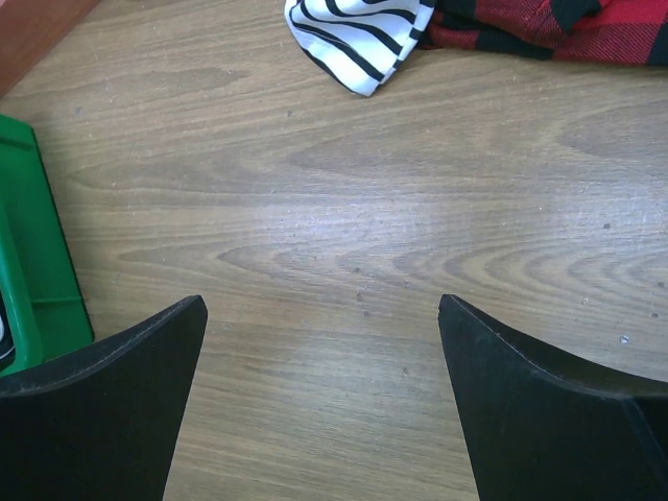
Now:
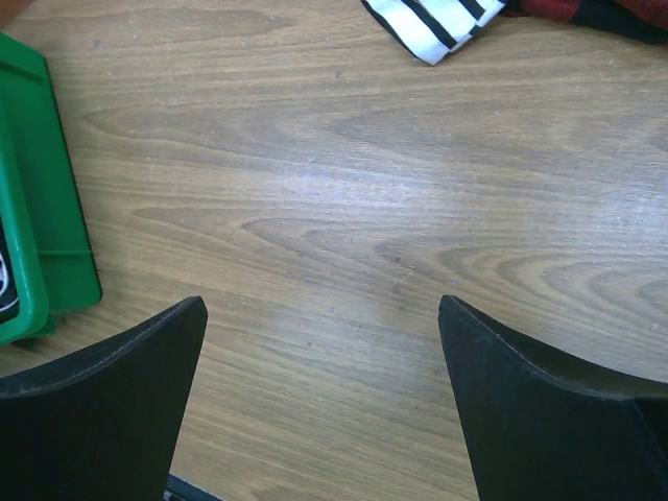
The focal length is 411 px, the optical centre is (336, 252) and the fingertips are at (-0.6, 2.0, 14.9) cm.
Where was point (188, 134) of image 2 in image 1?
[163, 180]
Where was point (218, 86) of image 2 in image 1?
[187, 135]
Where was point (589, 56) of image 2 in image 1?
[496, 75]
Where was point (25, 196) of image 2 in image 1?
[18, 252]
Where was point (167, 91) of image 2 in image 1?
[142, 145]
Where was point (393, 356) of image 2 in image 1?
[363, 359]
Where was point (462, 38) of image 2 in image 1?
[388, 71]
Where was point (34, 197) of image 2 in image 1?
[26, 252]
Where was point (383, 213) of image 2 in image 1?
[340, 229]
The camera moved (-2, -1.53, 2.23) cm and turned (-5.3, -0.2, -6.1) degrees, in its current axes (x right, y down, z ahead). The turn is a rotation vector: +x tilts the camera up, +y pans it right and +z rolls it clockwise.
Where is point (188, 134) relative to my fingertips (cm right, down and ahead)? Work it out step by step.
Match in image 1: (163, 180)
Lens distortion: small
With the camera's turn undone = (163, 180) rotated by (5.3, 0.2, 6.1) degrees = (172, 122)
Shift in x = 172 - 188 = -16 px
Pixels from centre = 172 - 336 = -164 px
Depth = (focal length × move right - pixels from centre × move ahead) / shift = (411 × (-2) - (-164) × 2.23) / (-16) = (-822 - (-365.72)) / (-16) = -456.28 / (-16) = 28.5 cm
Right of the camera ≈ -10.4 cm
Down from the camera ≈ -8.3 cm
Offset = (right, down, depth) - fingertips = (-10.4, -8.3, 28.5) - (-0.6, 2.0, 14.9) = (-9.8, -10.3, 13.6) cm
Would closing now pinch that exact spot? no
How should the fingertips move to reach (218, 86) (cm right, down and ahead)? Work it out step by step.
Match in image 1: (187, 135)
Lens distortion: small
With the camera's turn undone = (187, 135) rotated by (5.3, 0.2, 6.1) degrees = (199, 77)
Shift in x = 199 - 218 = -19 px
Pixels from centre = 199 - 336 = -137 px
Depth = (focal length × move right - pixels from centre × move ahead) / shift = (411 × (-2) - (-137) × 2.23) / (-19) = (-822 - (-305.51)) / (-19) = -516.49 / (-19) = 27.2 cm
Right of the camera = (x - centre x) × depth / focal length = (218 - 336) × 27.2 / 411 = -7.8 cm
Down from the camera = (y - centre y) × depth / focal length = (86 - 252) × 27.2 / 411 = -11.0 cm
Offset = (right, down, depth) - fingertips = (-7.8, -11.0, 27.2) - (-0.6, 2.0, 14.9) = (-7.2, -13.0, 12.3) cm
Would closing now pinch that exact spot? no
